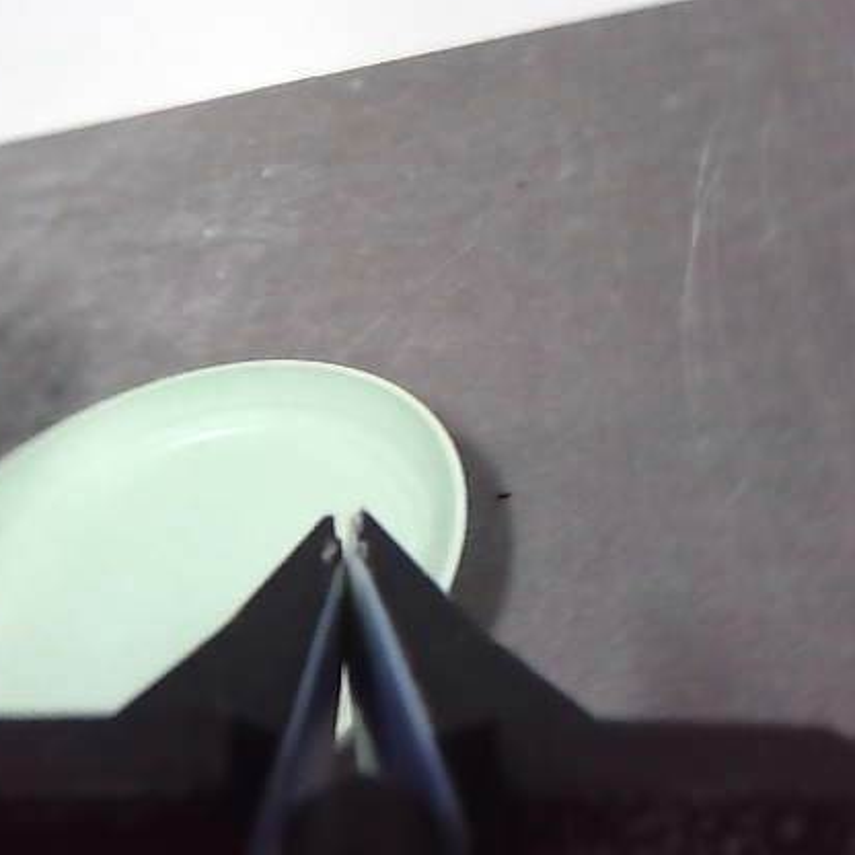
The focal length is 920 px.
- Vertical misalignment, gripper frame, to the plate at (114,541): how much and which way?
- Down: 4.4 inches.
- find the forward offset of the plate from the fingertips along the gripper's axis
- 7.0 inches.
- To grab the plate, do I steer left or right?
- Left.
